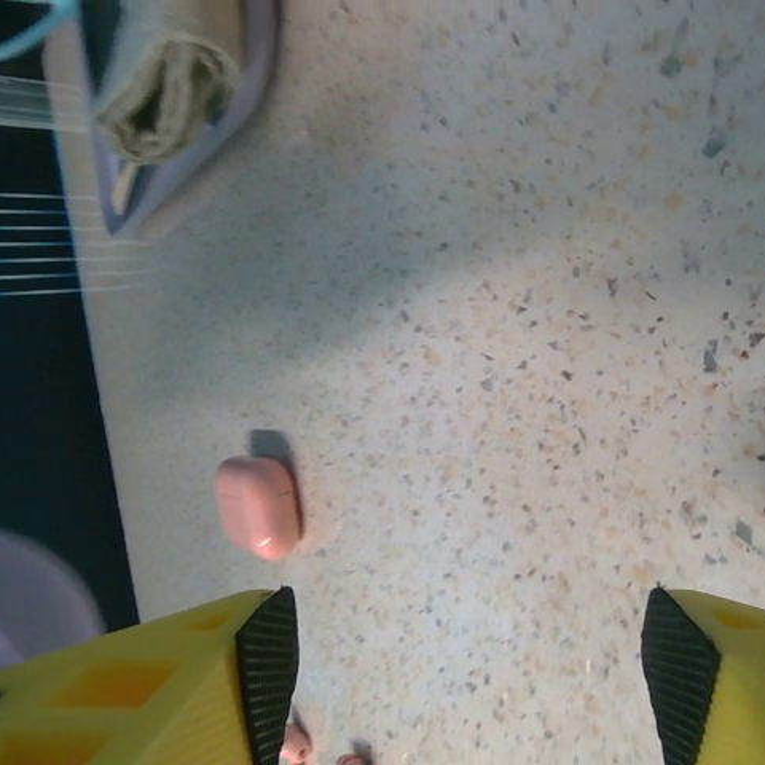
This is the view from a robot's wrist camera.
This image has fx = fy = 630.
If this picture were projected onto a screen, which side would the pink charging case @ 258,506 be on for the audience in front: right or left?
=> Left
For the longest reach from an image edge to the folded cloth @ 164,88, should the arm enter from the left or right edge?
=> Right
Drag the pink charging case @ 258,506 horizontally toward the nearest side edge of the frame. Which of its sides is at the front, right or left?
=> Left
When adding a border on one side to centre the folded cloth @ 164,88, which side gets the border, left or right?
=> Left
